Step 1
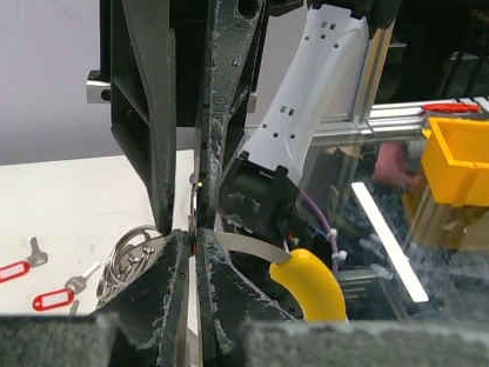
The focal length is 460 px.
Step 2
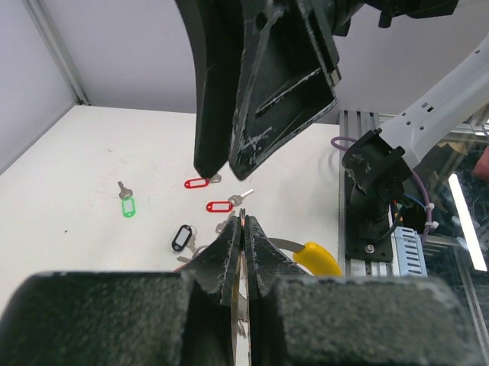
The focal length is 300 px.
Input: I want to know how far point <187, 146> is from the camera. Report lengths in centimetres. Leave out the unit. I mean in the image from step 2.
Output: 66.4
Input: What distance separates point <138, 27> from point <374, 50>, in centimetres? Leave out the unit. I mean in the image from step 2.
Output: 52.1
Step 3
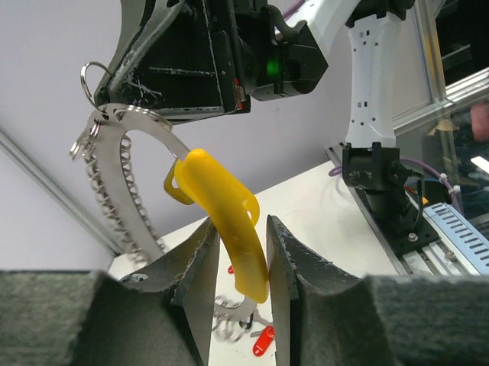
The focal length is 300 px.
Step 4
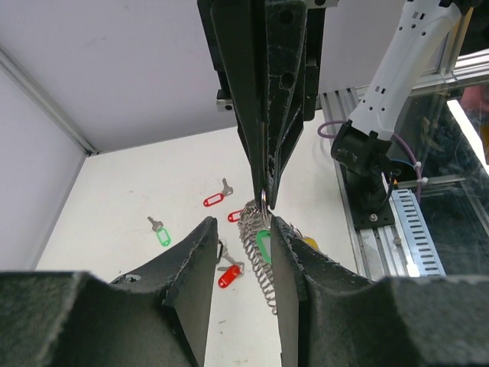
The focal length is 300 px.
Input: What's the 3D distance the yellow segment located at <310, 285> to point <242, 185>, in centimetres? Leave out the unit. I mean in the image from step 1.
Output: 32.7
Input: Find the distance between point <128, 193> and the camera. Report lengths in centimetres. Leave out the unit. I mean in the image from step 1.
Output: 67.7
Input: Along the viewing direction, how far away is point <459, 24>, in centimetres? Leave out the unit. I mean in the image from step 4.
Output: 62.7
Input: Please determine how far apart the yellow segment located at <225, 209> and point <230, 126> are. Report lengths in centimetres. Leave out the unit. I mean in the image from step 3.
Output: 68.0
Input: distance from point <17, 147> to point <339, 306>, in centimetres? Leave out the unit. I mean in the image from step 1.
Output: 73.3
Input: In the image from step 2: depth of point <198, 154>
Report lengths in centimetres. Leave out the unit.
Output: 18.3
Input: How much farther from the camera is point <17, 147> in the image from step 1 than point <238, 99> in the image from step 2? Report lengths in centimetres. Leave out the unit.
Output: 60.5
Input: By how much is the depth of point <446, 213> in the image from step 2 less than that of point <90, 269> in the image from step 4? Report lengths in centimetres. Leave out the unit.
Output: 13.8
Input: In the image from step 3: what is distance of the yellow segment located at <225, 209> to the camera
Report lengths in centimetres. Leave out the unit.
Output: 11.5
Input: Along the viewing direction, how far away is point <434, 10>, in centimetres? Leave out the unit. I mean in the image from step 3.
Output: 62.9
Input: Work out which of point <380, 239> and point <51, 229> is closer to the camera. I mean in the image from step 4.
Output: point <380, 239>
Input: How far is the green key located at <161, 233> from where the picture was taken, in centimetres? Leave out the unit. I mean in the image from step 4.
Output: 64.8
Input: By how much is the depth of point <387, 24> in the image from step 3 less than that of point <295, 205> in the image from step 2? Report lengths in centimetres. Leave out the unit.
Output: 11.7
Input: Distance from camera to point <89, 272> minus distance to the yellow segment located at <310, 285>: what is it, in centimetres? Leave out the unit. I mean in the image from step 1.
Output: 38.8
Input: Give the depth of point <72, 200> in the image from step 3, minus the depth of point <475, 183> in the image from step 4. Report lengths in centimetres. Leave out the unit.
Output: 34.3
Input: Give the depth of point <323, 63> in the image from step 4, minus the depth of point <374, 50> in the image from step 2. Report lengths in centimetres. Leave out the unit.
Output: 10.5
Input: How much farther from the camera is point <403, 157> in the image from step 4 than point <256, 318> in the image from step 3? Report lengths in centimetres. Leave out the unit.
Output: 10.2
